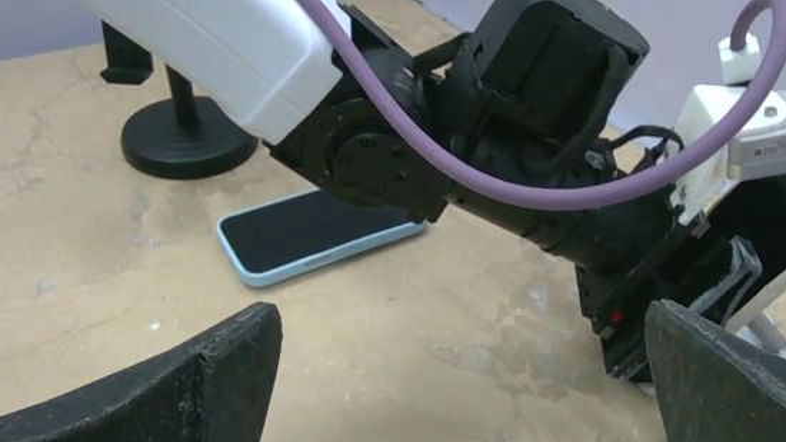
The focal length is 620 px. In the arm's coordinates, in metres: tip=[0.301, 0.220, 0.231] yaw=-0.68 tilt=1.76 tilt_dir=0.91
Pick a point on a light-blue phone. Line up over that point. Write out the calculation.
Light-blue phone: at (286, 238)
Spot straight below the gripper: below the picture
Error right in the picture ≈ -0.112 m
Error up in the picture ≈ 0.251 m
Picture right, in the arm's axes = (cos(yaw), sin(yaw)) = (cos(-0.68), sin(-0.68)) = (0.778, -0.629)
Picture up, in the arm's axes = (-sin(yaw), cos(yaw)) = (0.629, 0.778)
Move = error right · picture right + error up · picture up = -0.112 · (0.778, -0.629) + 0.251 · (0.629, 0.778) = (0.071, 0.266) m
Target = tip + move = (0.301, 0.220) + (0.071, 0.266) = (0.372, 0.486) m
Distance to move = √(0.071² + 0.266²) = 0.275 m
Lined up before the move (within 0.02 m)? 0.275 ≥ 0.02, so no
